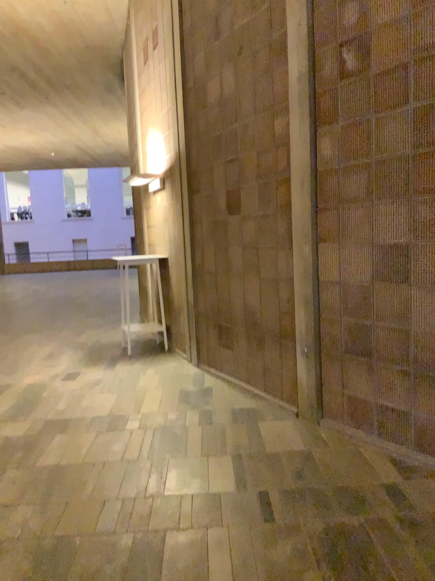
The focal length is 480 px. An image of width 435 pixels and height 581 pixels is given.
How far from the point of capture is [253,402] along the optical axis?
164 inches

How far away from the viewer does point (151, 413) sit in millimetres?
3975

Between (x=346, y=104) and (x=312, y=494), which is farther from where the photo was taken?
(x=346, y=104)

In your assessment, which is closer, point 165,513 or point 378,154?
point 165,513

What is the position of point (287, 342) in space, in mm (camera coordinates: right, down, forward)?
(550, 452, 3730)

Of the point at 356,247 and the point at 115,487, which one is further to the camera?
the point at 356,247

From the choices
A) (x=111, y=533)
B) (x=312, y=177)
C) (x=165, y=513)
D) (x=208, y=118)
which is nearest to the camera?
(x=111, y=533)

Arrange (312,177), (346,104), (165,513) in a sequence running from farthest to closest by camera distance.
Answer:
(312,177), (346,104), (165,513)

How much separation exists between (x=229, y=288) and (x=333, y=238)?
4.59ft

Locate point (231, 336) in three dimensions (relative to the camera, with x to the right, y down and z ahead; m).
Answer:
(0.14, 0.48, 4.48)

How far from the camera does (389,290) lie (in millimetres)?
2922

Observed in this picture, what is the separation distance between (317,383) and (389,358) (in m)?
0.67

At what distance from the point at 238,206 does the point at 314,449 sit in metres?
2.07

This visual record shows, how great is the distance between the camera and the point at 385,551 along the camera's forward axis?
2.14 metres

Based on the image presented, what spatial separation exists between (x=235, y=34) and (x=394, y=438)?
10.9ft

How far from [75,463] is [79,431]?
0.53 metres

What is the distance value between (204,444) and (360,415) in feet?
3.52

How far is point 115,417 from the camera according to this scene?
389 cm

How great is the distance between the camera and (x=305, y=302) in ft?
11.4

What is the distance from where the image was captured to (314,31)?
3180 mm

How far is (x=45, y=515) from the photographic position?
8.36 ft

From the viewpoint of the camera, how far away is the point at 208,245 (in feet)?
15.4

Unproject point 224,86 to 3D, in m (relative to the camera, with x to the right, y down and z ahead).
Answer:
(0.07, -1.73, 4.22)
